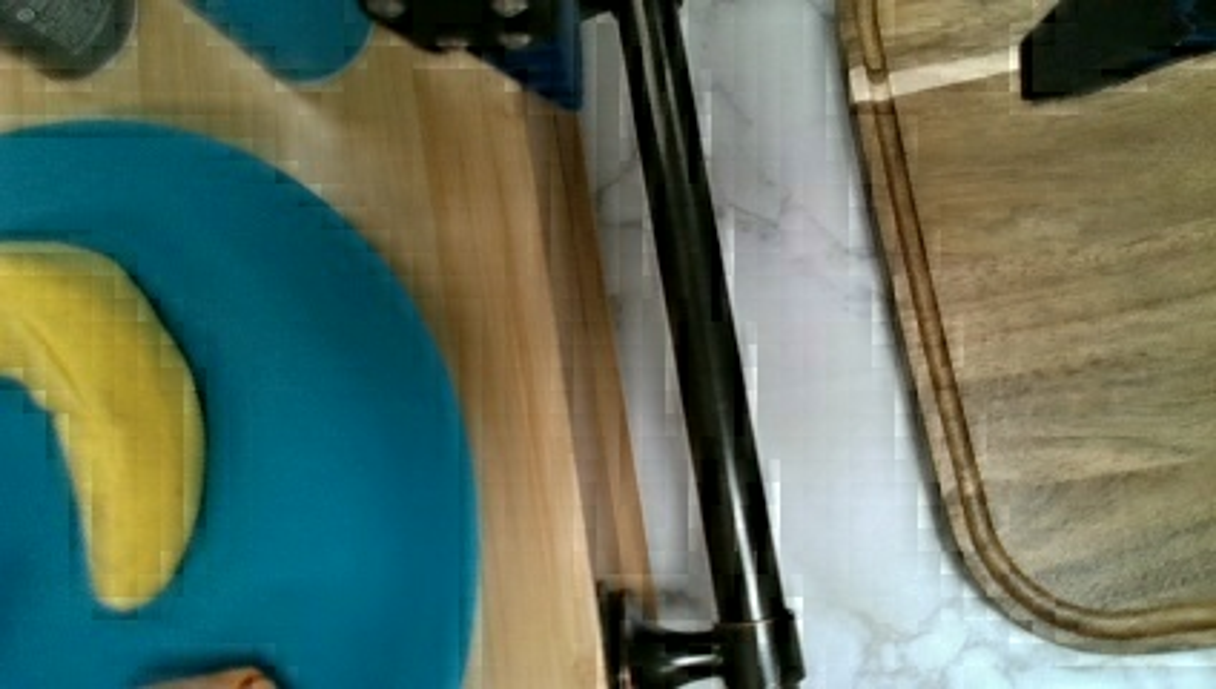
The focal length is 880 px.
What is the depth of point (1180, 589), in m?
0.32
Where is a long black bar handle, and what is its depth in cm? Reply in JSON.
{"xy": [761, 653], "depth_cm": 26.1}
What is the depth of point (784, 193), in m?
0.37
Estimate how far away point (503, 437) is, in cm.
24.3
